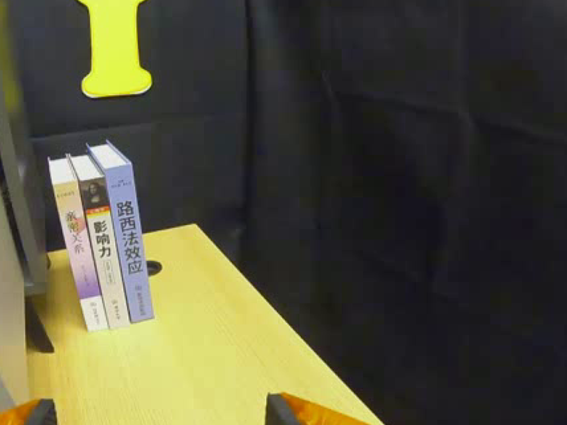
Question: Estimate the distance from the camera to point <190, 65>. Answer in meters.
Answer: 0.919 m.

Question: Estimate the camera's range to point <98, 351>. Answer in meters.
Answer: 0.466 m.

Question: I need to know which of point <355, 105> and point <304, 244> is farther from the camera.
Answer: Point <304, 244>.

Question: please estimate depth for point <504, 106>
Answer in meters.
Answer: 0.585 m.

